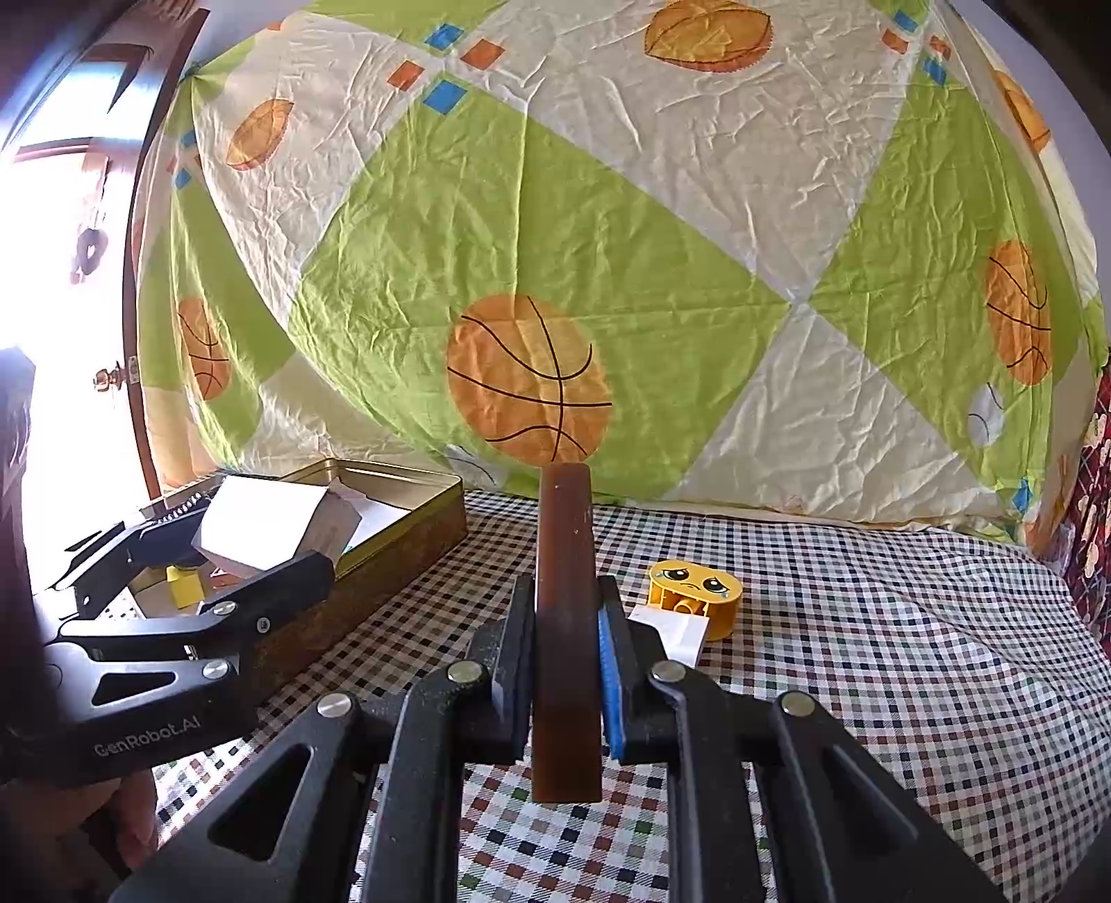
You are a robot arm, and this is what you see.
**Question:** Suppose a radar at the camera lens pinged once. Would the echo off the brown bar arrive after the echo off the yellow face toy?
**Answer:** No.

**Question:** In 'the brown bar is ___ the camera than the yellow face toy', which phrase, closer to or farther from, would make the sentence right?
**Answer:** Closer to.

